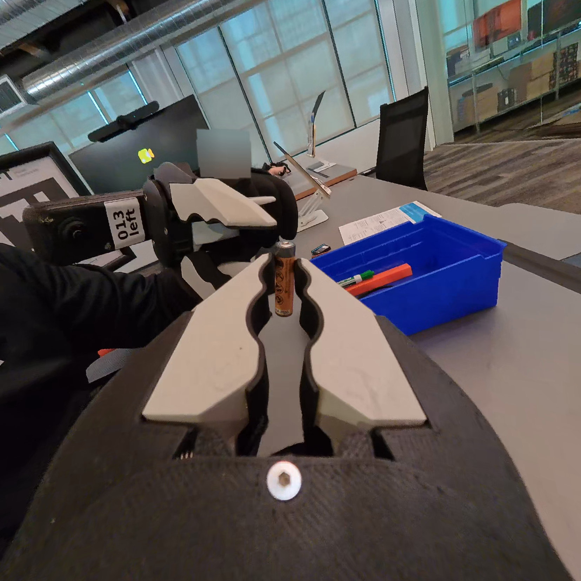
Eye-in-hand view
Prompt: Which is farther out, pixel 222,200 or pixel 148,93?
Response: Pixel 148,93 is the more distant one.

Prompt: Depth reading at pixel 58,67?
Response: Around 3.51 m.

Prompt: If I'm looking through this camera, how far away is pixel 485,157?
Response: Maybe 3.31 m.

